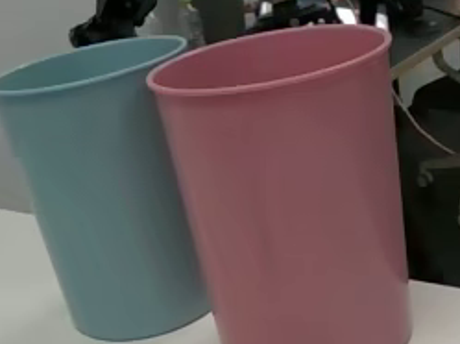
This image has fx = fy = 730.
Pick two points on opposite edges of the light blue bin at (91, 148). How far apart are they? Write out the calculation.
Real size: about 26.7 cm
Edge pixels: (83, 48), (154, 334)
Apparent size = sqrt((154 - 83)^2 + (334 - 48)^2) = 295 px
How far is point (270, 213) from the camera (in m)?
0.451
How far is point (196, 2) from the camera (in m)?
2.108
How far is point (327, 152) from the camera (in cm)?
43.6
